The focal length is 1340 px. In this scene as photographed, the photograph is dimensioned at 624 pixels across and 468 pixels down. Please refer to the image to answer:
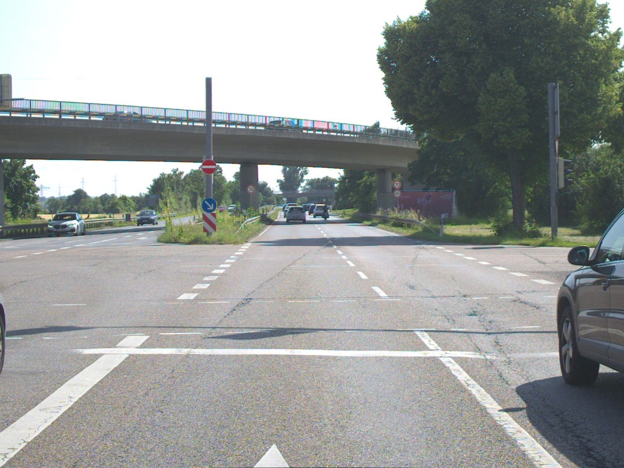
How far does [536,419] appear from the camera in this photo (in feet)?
31.4

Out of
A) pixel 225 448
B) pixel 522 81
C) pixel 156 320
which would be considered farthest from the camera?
pixel 522 81

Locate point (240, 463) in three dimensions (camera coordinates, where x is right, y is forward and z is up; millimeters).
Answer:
(-424, 7905, -1345)

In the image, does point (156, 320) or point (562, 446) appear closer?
point (562, 446)

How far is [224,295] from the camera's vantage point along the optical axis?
22210 mm

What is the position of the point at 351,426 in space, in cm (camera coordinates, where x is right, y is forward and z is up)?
(27, 914, -131)

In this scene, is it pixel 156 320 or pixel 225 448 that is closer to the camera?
pixel 225 448

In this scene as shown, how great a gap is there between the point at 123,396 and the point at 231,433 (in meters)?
1.94

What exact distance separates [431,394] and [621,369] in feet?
5.42

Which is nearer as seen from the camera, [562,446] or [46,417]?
[562,446]

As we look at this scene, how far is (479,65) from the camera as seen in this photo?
199ft

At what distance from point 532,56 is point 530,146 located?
412cm

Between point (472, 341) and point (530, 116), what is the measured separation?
45.5 metres

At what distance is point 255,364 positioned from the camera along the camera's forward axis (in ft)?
41.5

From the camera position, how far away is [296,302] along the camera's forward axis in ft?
67.6

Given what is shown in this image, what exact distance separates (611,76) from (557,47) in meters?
2.83

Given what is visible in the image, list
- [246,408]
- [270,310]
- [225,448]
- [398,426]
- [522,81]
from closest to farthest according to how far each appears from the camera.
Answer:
[225,448], [398,426], [246,408], [270,310], [522,81]

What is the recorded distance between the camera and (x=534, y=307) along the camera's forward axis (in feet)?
64.8

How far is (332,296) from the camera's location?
2194 centimetres

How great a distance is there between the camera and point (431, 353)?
1370 centimetres

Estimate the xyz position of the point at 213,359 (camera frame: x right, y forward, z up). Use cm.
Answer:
(-95, 1294, -121)

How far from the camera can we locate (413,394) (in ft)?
35.6

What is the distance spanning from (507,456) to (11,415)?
11.7 feet
